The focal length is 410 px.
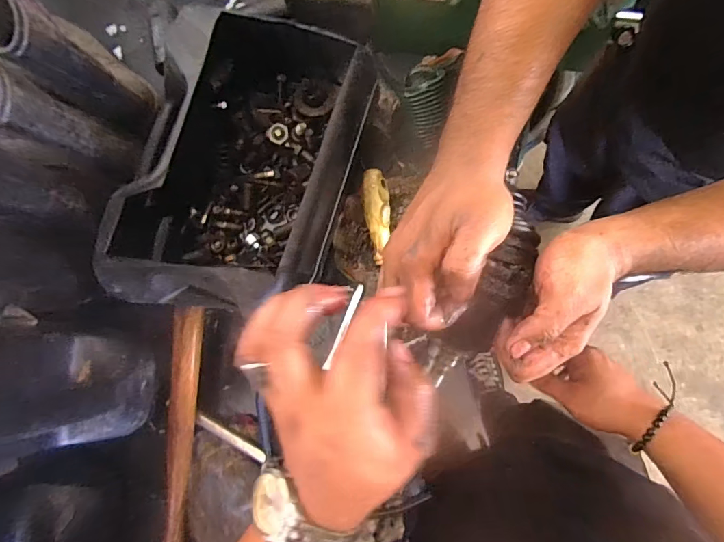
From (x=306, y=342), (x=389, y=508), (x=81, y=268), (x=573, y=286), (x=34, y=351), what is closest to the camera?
(x=306, y=342)

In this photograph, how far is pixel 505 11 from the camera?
0.27 m

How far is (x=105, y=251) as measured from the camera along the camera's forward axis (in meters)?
0.43

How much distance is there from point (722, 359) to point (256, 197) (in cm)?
140.6

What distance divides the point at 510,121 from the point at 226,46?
1.319 feet

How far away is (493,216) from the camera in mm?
252

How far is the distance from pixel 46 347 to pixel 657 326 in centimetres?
146.0

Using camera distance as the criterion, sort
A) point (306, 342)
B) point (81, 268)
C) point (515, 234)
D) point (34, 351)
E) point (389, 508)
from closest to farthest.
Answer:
point (306, 342)
point (515, 234)
point (34, 351)
point (389, 508)
point (81, 268)

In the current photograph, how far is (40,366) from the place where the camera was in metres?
0.39

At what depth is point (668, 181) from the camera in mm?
518

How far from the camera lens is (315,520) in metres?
0.23

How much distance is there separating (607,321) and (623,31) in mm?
1058

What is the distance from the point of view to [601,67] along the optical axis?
57.8 centimetres

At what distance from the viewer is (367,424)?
0.21 m

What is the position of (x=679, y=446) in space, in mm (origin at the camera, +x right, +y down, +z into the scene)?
(295, 163, 362)

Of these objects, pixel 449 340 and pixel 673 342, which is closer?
pixel 449 340

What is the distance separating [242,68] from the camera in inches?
20.72

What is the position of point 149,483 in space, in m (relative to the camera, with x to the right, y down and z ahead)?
(-0.285, 0.287, 0.558)

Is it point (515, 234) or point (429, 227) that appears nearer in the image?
point (429, 227)

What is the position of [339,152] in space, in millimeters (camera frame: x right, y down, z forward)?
(-22, -122, 430)

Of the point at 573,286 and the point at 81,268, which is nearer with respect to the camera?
the point at 573,286

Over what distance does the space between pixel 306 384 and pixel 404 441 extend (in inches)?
2.51

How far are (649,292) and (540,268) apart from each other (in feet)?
3.97
